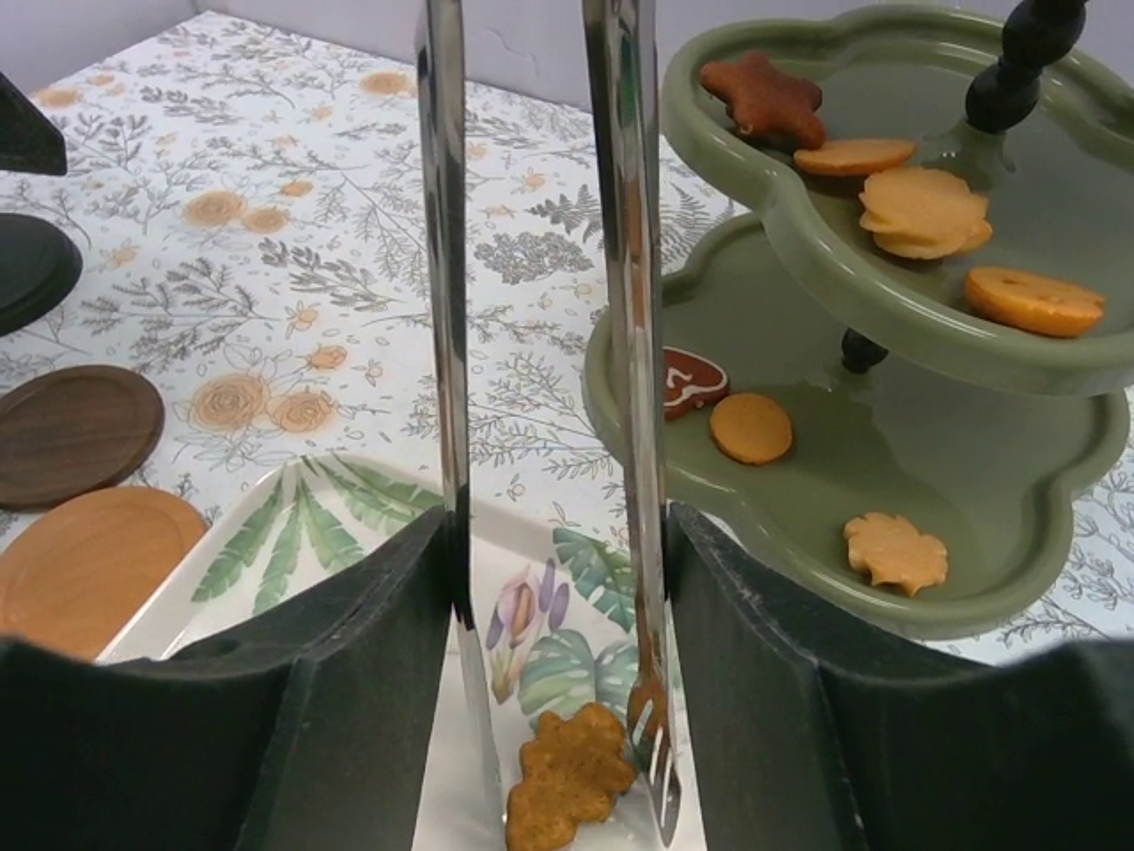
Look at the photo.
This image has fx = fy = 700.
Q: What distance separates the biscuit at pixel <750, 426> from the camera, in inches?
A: 13.7 in.
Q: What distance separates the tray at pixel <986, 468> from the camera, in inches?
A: 13.4 in.
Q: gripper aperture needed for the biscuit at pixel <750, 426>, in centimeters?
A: 4.2 cm.
